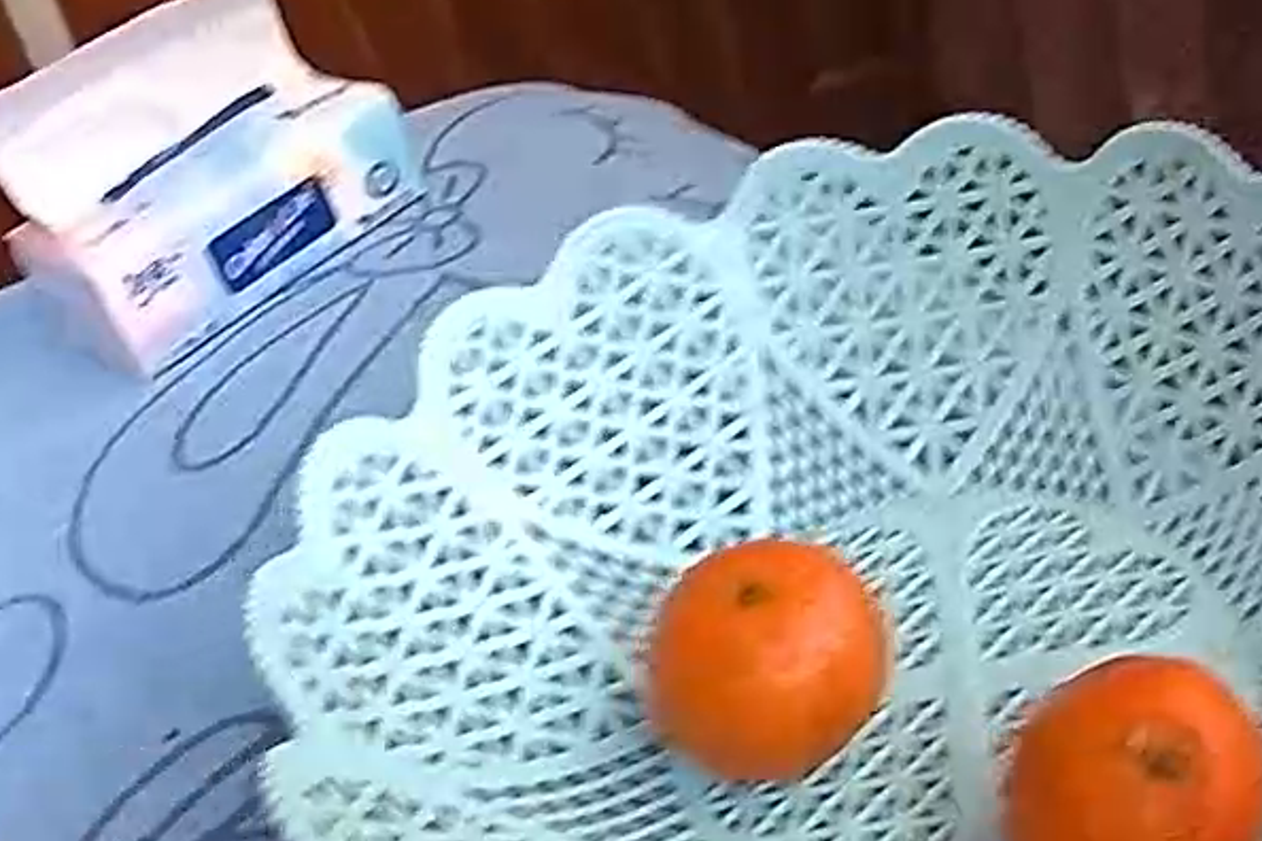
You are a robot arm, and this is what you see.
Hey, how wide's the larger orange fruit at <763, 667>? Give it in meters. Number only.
0.038
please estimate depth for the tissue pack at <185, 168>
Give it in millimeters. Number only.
416
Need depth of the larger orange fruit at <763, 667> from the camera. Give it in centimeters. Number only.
19.2
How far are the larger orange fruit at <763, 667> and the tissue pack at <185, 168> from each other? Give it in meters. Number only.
0.300
